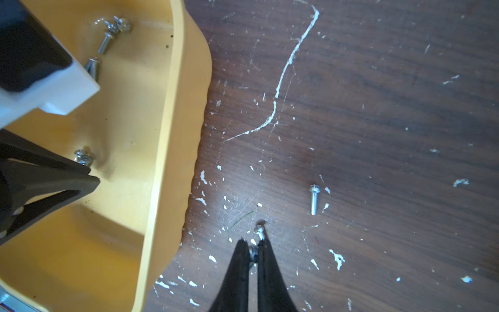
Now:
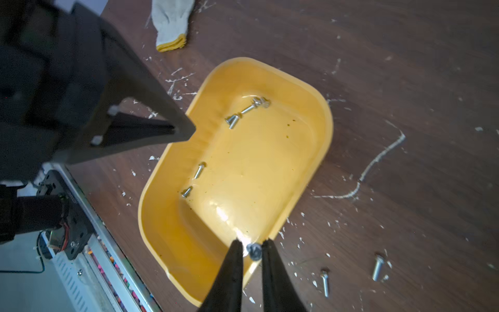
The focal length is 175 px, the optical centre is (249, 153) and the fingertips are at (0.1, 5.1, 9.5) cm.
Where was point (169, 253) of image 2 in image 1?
[53, 286]
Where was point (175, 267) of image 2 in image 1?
[62, 300]
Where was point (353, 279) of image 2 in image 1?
[292, 221]
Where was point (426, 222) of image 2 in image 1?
[360, 124]
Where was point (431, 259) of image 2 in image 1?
[371, 167]
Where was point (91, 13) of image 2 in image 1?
out of view
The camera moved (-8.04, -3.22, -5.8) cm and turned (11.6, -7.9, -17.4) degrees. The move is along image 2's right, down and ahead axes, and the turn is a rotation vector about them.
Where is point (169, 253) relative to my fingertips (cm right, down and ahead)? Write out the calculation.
Match in image 1: (53, 286)
Lens distortion: small
With the camera's turn undone = (53, 286) rotated by (-11.6, 7.9, 17.4) degrees = (45, 258)
Parallax in x = 45 - 169 = -124 px
Pixels from centre = 45 - 249 = -204 px
Depth = (focal length × move right - pixels from centre × move ahead) / parallax = (175 × (-8.04) - (-204) × (-5.8)) / (-124) = (-1407 - 1183.2) / (-124) = -2590.2 / (-124) = 20.9 cm
Right of the camera ≈ -9.6 cm
Down from the camera ≈ 11.2 cm
From the fingertips = (right, down, depth) - fingertips = (-9.6, 11.2, 20.9) - (0.1, 5.1, 9.5) = (-9.7, 6.1, 11.4) cm
Between the fingers? no
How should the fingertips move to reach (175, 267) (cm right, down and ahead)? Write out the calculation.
Match in image 1: (62, 300)
Lens distortion: small
With the camera's turn undone = (62, 300) rotated by (-11.6, 7.9, 17.4) degrees = (45, 276)
Parallax in x = 45 - 175 = -130 px
Pixels from centre = 45 - 249 = -204 px
Depth = (focal length × move right - pixels from centre × move ahead) / parallax = (175 × (-8.04) - (-204) × (-5.8)) / (-130) = (-1407 - 1183.2) / (-130) = -2590.2 / (-130) = 19.9 cm
Right of the camera ≈ -8.5 cm
Down from the camera ≈ 12.1 cm
From the fingertips = (right, down, depth) - fingertips = (-8.5, 12.1, 19.9) - (0.1, 5.1, 9.5) = (-8.6, 7.0, 10.4) cm
Between the fingers? no
